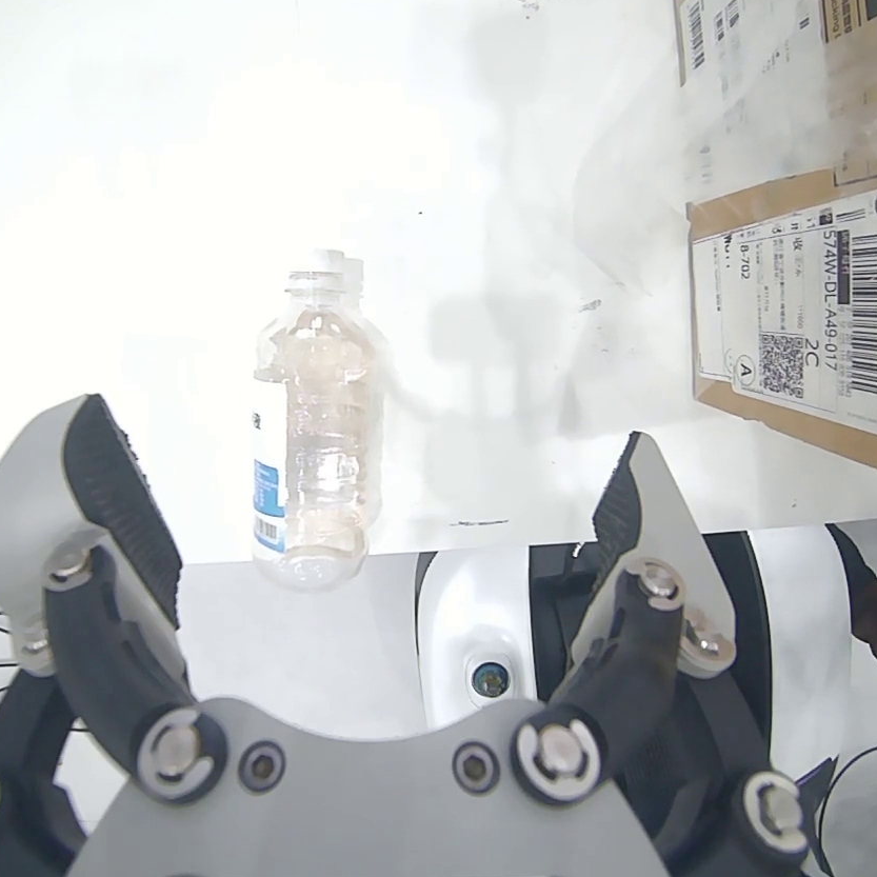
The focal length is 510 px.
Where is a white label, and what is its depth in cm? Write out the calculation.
Location: (825, 293)
Opposite edges: (808, 413), (812, 208)
Apparent size = √((812 - 808)² + (413 - 208)²) = 205 px
Actual size ≈ 8.2 cm
Distance from the camera = focal length · actual size / apparent size = 510 · 8.2 / 205 = 20.4 cm
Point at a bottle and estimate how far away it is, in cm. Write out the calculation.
Location: (315, 409)
Opposite edges: (315, 251), (315, 589)
Apparent size = 589 - 251 = 338 px
Actual size ≈ 18.9 cm
Distance from the camera = focal length · actual size / apparent size = 510 · 18.9 / 338 = 28.5 cm
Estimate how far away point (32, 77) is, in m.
0.283
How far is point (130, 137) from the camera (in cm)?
28.6
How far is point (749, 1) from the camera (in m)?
0.208
